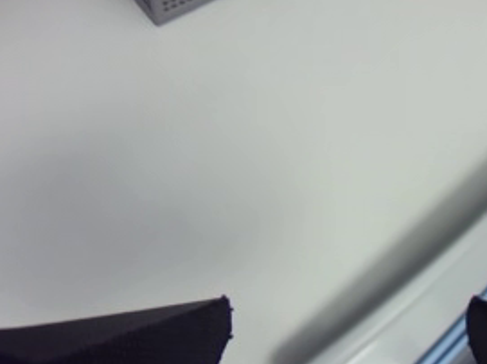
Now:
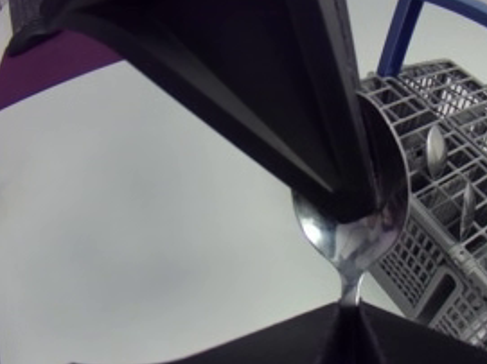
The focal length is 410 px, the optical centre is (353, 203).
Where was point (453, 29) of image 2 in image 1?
out of view
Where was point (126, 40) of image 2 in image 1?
moved
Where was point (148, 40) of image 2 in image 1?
moved
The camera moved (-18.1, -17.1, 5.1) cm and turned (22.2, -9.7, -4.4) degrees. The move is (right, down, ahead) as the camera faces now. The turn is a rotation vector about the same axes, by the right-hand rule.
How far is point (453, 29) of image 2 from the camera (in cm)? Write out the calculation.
Match in image 1: out of view, so can't triangulate
Estimated depth ≈ 65.6 cm
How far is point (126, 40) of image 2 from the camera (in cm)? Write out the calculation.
Match in image 1: it moved, so can't triangulate
Estimated depth ≈ 6.7 cm
